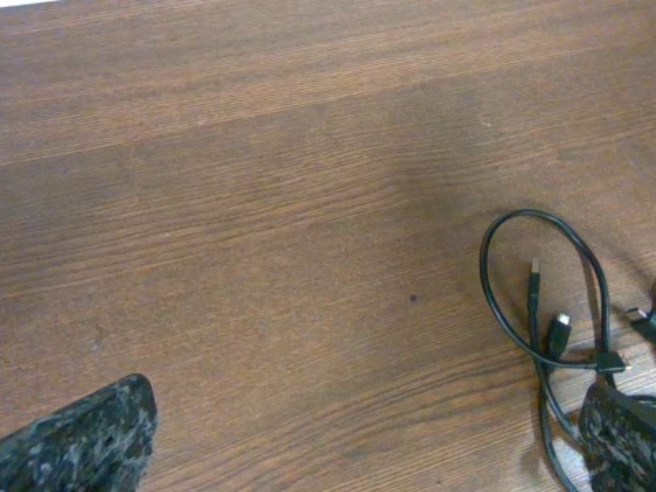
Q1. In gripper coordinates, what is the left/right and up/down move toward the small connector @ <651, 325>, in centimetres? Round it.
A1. Right: 22 cm, down: 14 cm

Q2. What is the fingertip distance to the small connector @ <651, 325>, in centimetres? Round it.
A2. Approx. 33 cm

